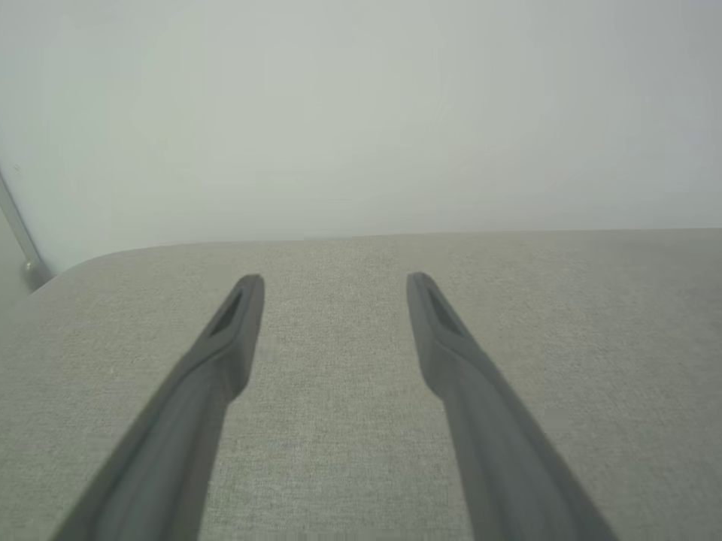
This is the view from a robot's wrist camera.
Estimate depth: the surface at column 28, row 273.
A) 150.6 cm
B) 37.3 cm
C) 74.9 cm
C
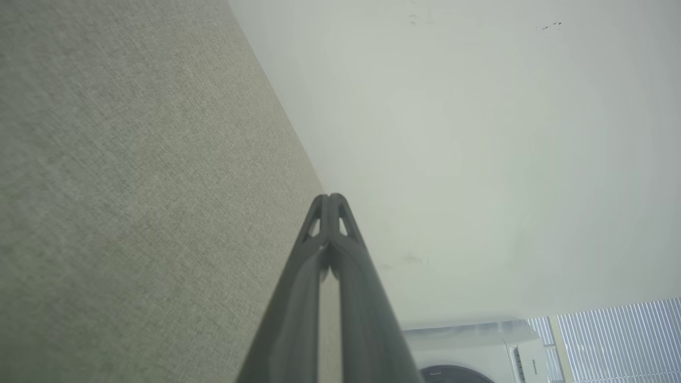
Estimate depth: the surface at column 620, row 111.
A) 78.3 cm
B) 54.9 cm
B
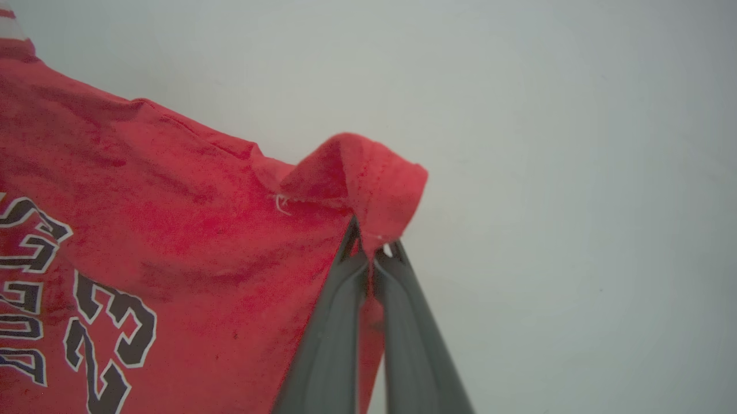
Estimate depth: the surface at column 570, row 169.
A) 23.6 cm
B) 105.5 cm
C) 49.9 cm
A
